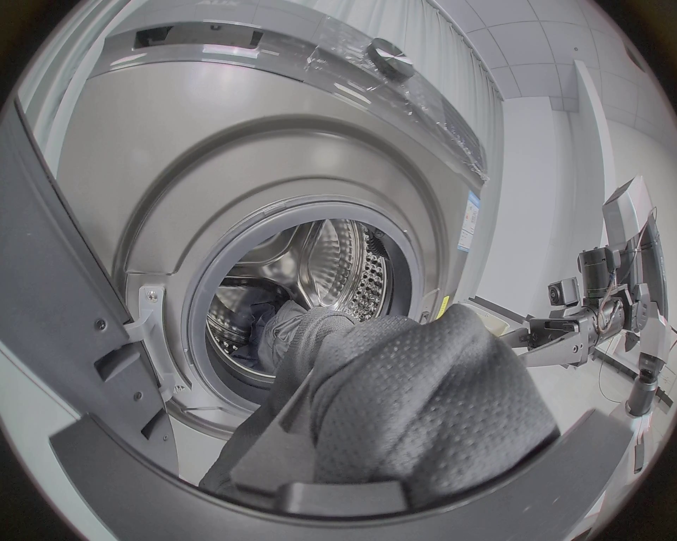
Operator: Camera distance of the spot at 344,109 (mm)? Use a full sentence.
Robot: Relative to the camera, the spot at 344,109 sits at a depth of 132 mm.
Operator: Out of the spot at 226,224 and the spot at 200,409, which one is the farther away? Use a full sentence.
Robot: Of the spot at 226,224 and the spot at 200,409, the more remote from the camera is the spot at 200,409.
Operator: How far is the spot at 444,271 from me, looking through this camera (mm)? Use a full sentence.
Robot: Measured from the camera, the spot at 444,271 is 297 mm away.
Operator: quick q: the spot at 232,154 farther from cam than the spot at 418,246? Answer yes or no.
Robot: No.
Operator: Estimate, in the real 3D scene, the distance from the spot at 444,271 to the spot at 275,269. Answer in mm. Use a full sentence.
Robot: The straight-line distance between the spot at 444,271 and the spot at 275,269 is 368 mm.
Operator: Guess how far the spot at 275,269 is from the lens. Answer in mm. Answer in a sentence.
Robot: The distance between the camera and the spot at 275,269 comes out to 436 mm.
